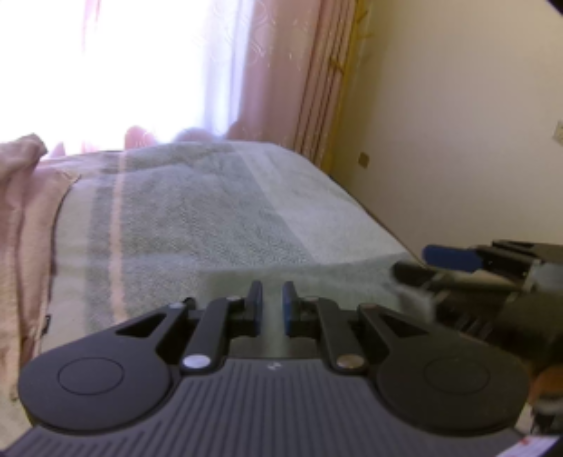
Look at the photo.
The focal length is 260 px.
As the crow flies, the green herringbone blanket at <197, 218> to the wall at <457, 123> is 1168 mm.
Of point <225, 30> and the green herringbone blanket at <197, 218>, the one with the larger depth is point <225, 30>.
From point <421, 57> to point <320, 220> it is 1149 mm.
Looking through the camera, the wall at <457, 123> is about 920 mm away.
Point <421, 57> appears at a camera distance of 954 mm.
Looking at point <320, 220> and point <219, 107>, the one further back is point <219, 107>.
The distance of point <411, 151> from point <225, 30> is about 1096 mm.
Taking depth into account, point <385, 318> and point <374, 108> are 1551 mm apart.
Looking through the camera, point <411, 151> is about 1204 mm away.
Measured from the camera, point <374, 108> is 1339 mm away.
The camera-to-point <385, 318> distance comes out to 85 mm.
